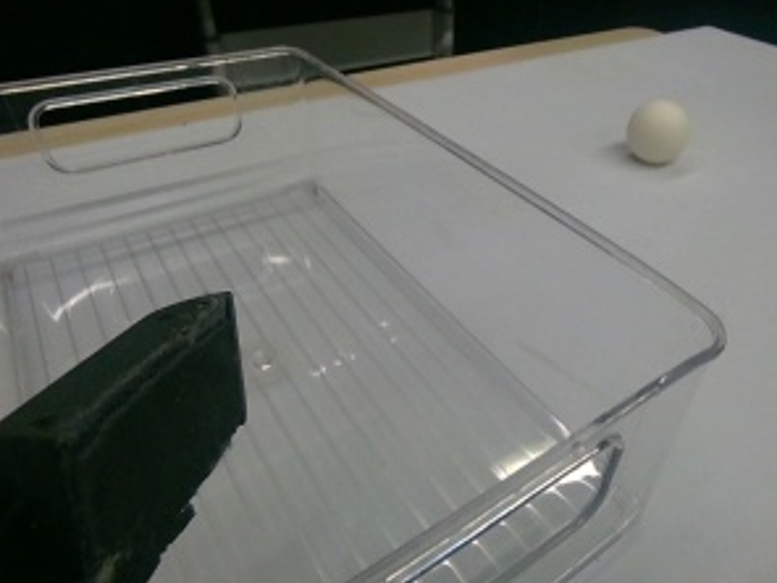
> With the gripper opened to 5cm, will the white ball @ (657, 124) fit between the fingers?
Yep
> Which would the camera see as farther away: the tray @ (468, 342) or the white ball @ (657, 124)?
The white ball
